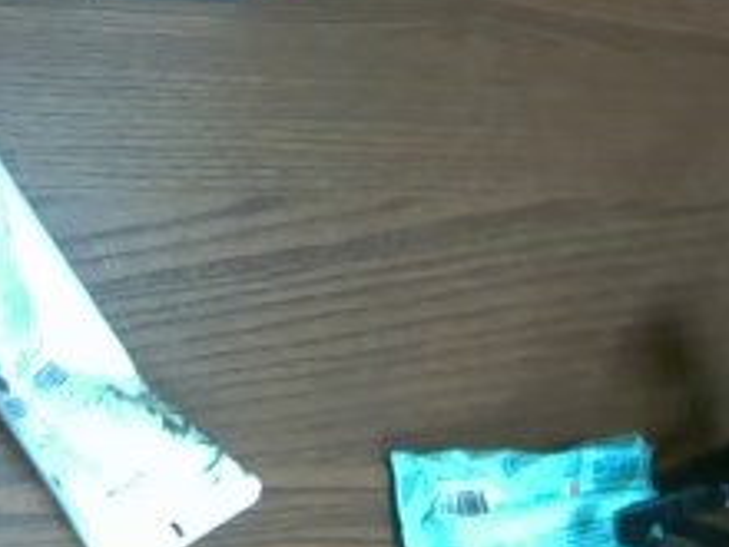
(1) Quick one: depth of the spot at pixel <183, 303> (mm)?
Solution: 466
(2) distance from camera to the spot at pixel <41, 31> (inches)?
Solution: 17.5
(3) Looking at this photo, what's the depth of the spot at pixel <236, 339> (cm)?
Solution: 47.7
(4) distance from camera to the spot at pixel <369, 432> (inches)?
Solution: 19.9
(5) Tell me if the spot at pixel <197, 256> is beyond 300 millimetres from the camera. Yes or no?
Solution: yes
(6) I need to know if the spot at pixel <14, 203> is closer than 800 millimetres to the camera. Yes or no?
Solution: yes
